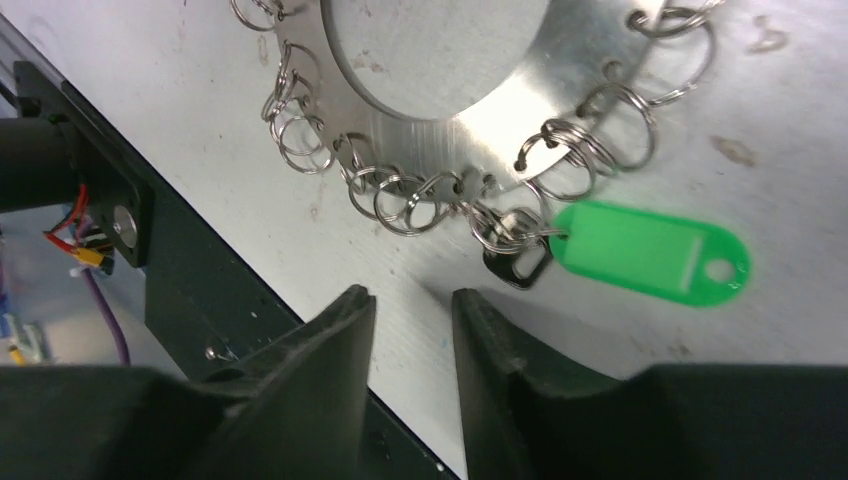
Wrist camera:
- To carry the wide silvery disc over to the green tag at pixel 669,257, should the arm head toward the left side of the frame?
= no
- With a horizontal ruler's zero at the left edge of the photo, which has the larger reading, the green tag at pixel 669,257 or the wide silvery disc?
= the green tag
